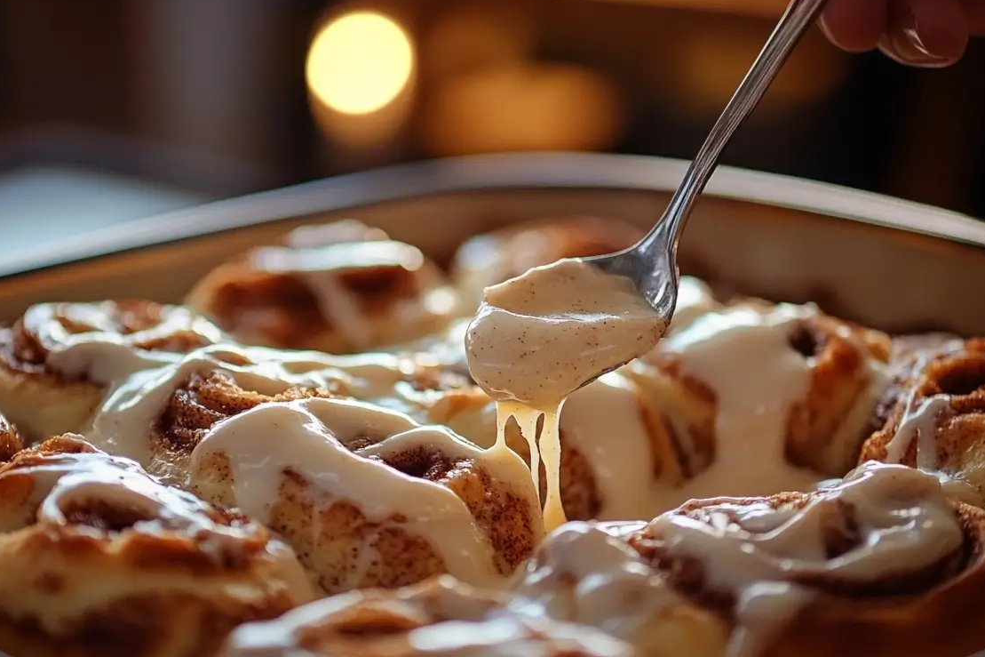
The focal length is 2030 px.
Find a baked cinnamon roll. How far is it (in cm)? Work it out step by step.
Position in the image: (250, 384)
Opposite edges: (85, 428), (454, 373)
Size in the image = sqrt((454 - 85)^2 + (428 - 373)^2) = 373 px
Physical size: about 7.5 cm
Depth = focal length * physical size / size in the image = 2030 * 7.5 / 373 = 40.8 cm
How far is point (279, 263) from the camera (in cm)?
49.0
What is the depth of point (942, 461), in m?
0.40
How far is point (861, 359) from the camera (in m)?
0.44
